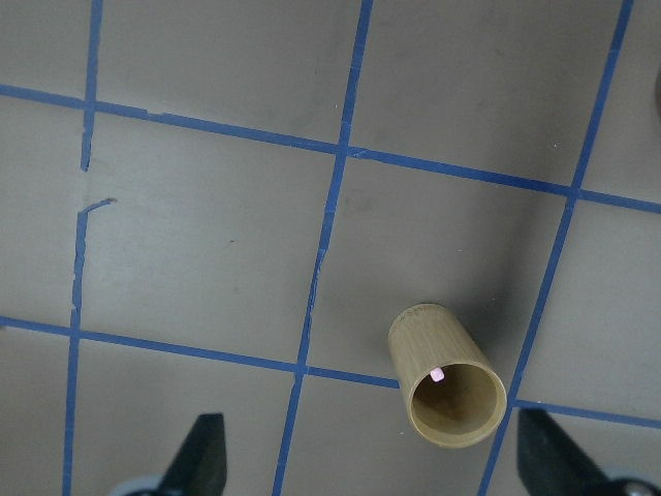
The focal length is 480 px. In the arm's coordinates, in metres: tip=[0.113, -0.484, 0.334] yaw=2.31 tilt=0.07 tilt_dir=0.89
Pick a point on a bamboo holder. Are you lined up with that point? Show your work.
Bamboo holder: pixel (455, 410)
Going straight down, the gripper lands at: (341, 246)
Error right in the image: about 0.100 m
Error up in the image: about -0.143 m
Image right, in the arm's axes = (cos(yaw), sin(yaw)) = (cos(2.31), sin(2.31)) = (-0.674, 0.739)
Image up, in the arm's axes = (-sin(yaw), cos(yaw)) = (-0.739, -0.674)
Move = error right * image right + error up * image up = 0.100 * (-0.674, 0.739) + (-0.143) * (-0.739, -0.674) = (0.038, 0.170) m
Goal = tip + move = (0.113, -0.484) + (0.038, 0.170) = (0.151, -0.314) m
Length of the move = sqrt(0.038^2 + 0.170^2) = 0.174 m
Lined up (within 0.02 m)? 0.174 >= 0.02, so no
